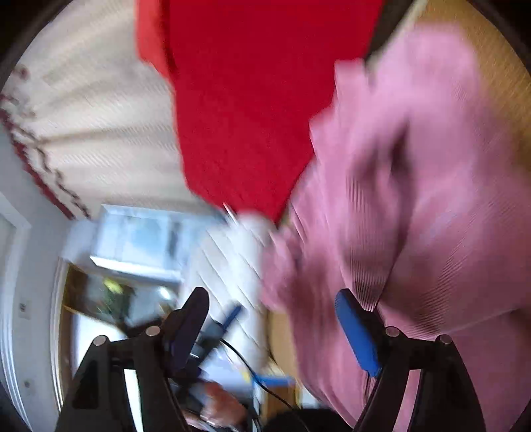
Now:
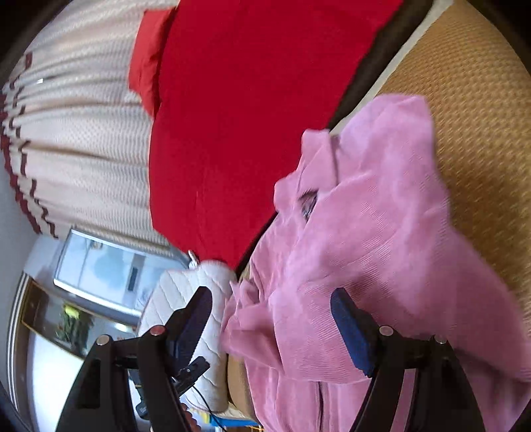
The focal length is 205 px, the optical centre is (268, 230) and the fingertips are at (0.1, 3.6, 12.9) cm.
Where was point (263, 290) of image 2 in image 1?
[306, 239]
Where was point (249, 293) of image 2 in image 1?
[289, 245]
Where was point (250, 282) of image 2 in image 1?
[291, 232]
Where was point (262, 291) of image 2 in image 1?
[305, 240]
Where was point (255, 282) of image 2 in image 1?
[297, 231]
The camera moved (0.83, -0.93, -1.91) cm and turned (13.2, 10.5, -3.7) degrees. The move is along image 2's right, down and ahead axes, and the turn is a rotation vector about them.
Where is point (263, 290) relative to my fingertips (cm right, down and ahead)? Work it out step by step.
In image 1: (306, 239)
Lens distortion: small
Corrected for the turn = (306, 239) rotated by (-13.2, -10.5, 3.7) degrees = (266, 289)
Disparity in x = 266 − 263 = 3 px, too small to triangulate
Depth by eye ≈ 32.5 cm
Right of the camera ≈ -0.8 cm
Down from the camera ≈ 9.8 cm
From the fingertips = (right, down, depth) − fingertips = (-0.8, 9.8, 32.5) − (0.1, 3.6, 12.9) = (-0.9, 6.2, 19.6) cm
If I closed now, would that point be between the fingertips? no
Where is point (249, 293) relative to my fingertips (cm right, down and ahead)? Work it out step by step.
In image 1: (289, 245)
Lens distortion: small
Corrected for the turn = (289, 245) rotated by (-13.2, -10.5, 3.7) degrees = (249, 294)
Disparity in y = 294 − 293 = 1 px, too small to triangulate
Depth by eye ≈ 34.1 cm
Right of the camera ≈ -3.3 cm
Down from the camera ≈ 11.0 cm
From the fingertips = (right, down, depth) − fingertips = (-3.3, 11.0, 34.1) − (0.1, 3.6, 12.9) = (-3.4, 7.4, 21.2) cm
If I closed now, would that point be between the fingertips? no
